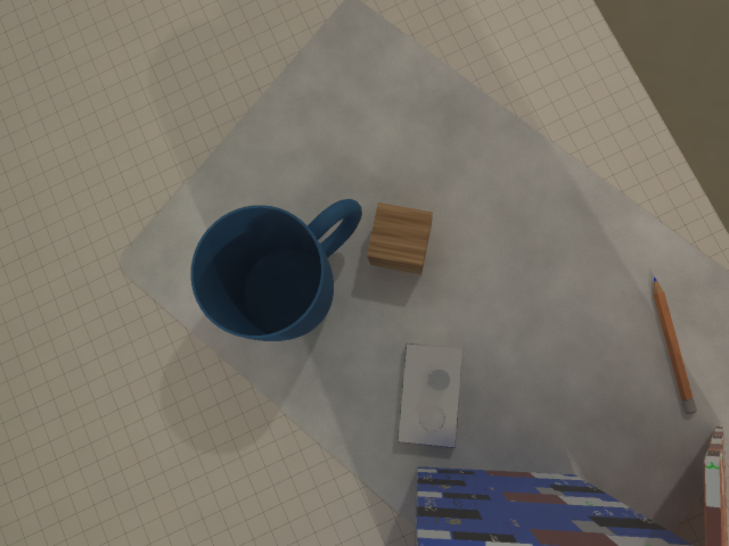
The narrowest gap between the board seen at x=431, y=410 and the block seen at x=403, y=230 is 1.8 inches.
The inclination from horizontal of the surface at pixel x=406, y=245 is 0°.
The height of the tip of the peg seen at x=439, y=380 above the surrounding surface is 1.0 inches.
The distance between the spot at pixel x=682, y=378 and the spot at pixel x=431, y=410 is 6.1 inches.
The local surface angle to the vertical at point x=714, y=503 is 69°.
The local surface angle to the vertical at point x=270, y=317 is 90°.
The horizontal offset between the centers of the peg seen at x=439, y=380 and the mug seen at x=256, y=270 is 4.4 inches.
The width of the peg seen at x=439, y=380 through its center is 0.5 inches.
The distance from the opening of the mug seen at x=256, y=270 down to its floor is 3.5 inches.
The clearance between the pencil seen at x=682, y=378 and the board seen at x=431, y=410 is 4.9 inches.
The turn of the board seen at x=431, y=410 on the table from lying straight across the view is 84°.
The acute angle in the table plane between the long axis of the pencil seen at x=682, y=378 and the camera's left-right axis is 79°.
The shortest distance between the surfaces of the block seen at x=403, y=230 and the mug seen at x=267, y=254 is 0.3 inches.
